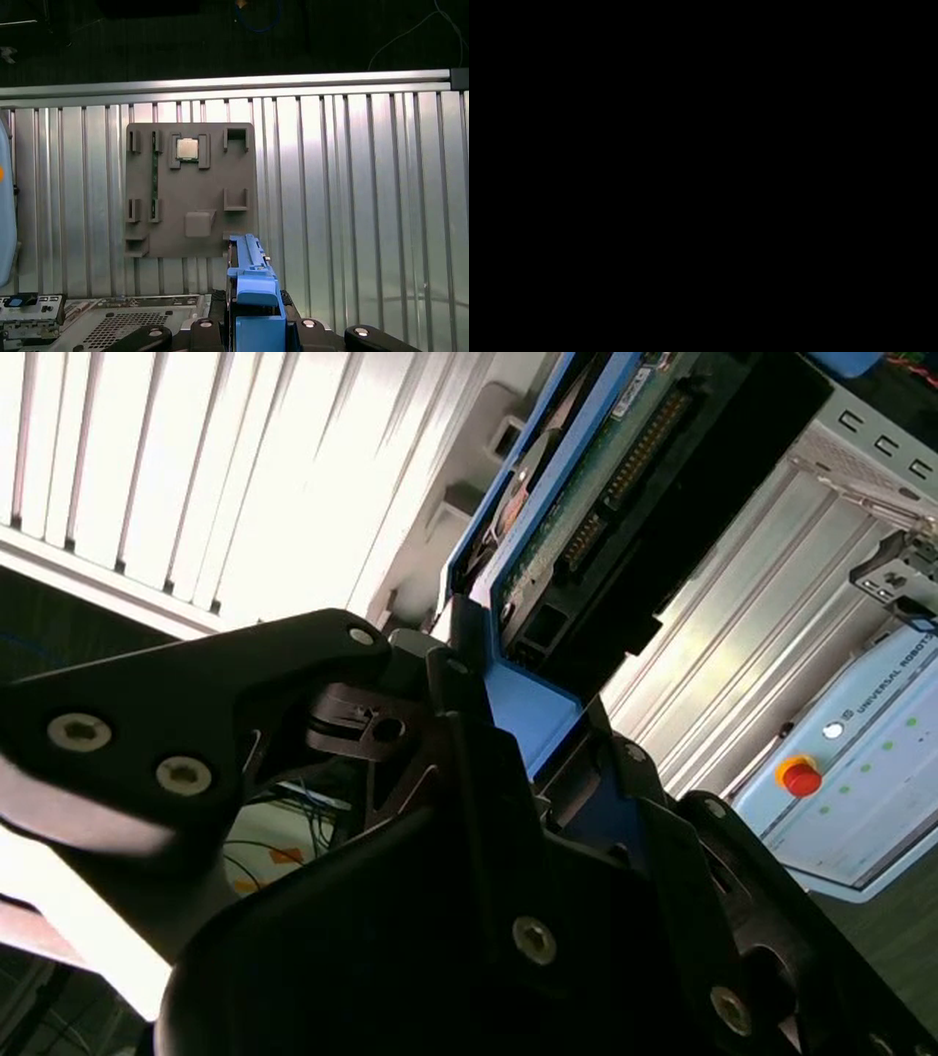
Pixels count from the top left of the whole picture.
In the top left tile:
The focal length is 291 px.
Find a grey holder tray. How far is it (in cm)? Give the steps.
Location: (191, 190)
Endpoints: (190, 122), (190, 256)
Apparent size = 256 - 122 = 134 px
Real size ≈ 21.5 cm
Depth = focal length · real size / apparent size = 291 · 21.5 / 134 = 46.7 cm
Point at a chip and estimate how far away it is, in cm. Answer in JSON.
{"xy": [188, 149], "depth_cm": 45.6}
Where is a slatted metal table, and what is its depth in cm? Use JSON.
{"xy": [352, 184], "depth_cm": 47.7}
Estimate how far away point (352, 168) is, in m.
0.478
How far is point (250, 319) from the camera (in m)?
0.111
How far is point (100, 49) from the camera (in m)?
1.309
